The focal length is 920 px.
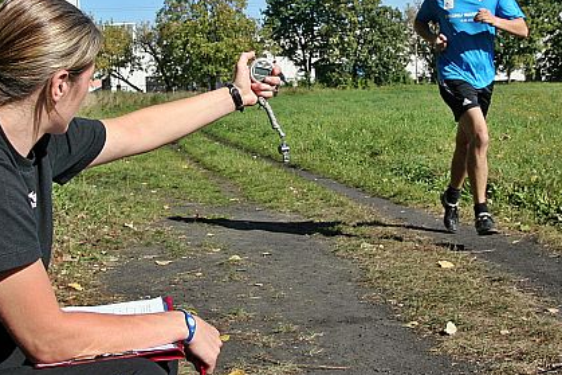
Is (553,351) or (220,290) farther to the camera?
(220,290)

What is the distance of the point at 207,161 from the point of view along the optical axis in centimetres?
1651

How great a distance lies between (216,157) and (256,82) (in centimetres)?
1318

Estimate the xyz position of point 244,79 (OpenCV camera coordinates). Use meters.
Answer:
(-0.15, -0.45, 3.84)

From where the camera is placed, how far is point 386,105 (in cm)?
3710

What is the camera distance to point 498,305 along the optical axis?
5.28 m

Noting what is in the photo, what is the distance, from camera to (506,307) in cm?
525

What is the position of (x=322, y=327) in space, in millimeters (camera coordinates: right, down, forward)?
(228, 764, 5070)

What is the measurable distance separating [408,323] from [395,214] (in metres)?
4.05

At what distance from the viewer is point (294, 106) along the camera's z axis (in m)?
39.7

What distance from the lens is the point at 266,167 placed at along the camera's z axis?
14894mm

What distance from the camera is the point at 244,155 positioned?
17646mm

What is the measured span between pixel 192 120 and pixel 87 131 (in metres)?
0.50

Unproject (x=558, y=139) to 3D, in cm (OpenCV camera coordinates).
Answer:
(468, -81, 1539)

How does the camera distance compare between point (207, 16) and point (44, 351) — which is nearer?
point (44, 351)

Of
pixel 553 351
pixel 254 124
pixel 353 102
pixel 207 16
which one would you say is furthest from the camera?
pixel 207 16

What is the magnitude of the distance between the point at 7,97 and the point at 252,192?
30.1ft

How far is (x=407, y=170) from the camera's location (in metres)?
12.4

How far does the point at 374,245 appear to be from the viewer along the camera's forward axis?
729 centimetres

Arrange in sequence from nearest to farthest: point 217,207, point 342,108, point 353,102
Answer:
point 217,207
point 342,108
point 353,102

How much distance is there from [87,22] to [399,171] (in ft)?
33.2

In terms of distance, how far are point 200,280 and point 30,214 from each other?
4.03 m

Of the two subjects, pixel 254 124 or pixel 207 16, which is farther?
pixel 207 16
